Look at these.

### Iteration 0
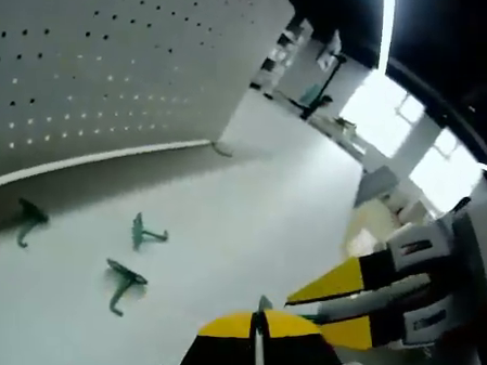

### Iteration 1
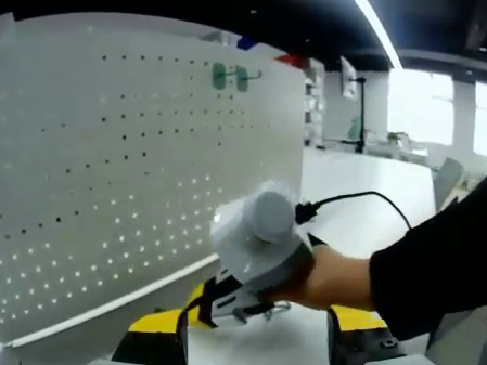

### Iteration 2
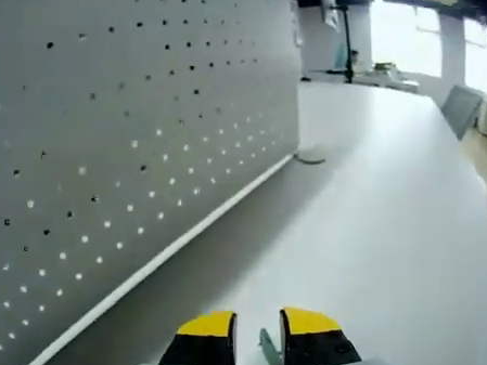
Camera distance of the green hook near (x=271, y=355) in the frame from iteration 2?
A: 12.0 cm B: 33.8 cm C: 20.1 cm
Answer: A
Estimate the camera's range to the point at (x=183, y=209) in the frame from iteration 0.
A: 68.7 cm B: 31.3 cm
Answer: B
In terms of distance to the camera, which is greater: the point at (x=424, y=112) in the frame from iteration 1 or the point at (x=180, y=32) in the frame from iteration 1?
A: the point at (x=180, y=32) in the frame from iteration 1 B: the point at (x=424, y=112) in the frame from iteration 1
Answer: B
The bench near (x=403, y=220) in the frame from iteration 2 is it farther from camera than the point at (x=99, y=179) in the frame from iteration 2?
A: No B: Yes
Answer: B
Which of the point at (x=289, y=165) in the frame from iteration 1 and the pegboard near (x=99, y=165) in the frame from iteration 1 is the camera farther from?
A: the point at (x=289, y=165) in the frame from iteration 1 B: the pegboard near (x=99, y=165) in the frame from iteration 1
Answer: A
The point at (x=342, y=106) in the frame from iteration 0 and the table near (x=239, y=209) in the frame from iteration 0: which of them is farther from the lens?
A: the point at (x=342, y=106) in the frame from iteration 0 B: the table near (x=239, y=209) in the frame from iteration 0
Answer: A
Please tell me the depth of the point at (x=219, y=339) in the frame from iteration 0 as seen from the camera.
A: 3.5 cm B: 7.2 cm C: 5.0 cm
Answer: B
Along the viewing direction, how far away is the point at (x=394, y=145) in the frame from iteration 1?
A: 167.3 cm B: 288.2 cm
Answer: B
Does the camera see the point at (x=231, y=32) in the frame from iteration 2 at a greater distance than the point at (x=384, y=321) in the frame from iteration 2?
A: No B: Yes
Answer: B
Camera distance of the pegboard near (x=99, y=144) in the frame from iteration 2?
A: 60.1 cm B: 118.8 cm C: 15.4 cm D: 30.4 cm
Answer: C
